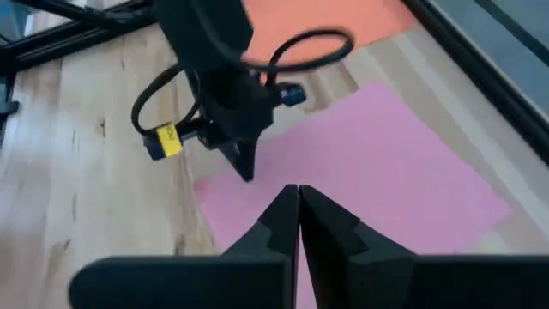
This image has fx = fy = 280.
Input: Give me the range from the camera to the surface at 211,167. Measure in centimeters. Number only.
Output: 38.4
Input: Kindly provide the distance between the surface at 196,124 and the surface at 211,167. Measure in centimeters. Number only.
Output: 10.6
Input: Tell me the distance between the surface at 256,149 and the surface at 46,36. Measure in centimeters. Number only.
Output: 51.3
Input: Tell me the distance from the viewpoint to the surface at 46,36. Measure in centimeters. Number only.
Output: 54.9
Input: Say which is nearer to the lens: the surface at 482,134 or the surface at 196,124.
Output: surface at 196,124
